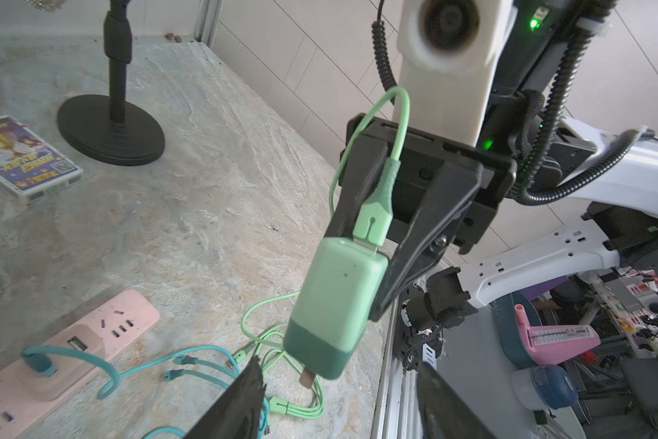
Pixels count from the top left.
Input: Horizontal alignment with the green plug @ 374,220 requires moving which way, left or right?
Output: right
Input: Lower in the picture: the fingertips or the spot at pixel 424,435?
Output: the spot at pixel 424,435
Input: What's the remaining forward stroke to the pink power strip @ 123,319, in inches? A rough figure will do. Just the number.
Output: 5
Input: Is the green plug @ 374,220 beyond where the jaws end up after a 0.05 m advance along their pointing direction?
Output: no
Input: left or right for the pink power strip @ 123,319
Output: left
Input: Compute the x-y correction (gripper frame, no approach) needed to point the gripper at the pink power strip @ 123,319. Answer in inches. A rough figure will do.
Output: left: 8, down: 4
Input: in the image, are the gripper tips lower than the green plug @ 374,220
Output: yes
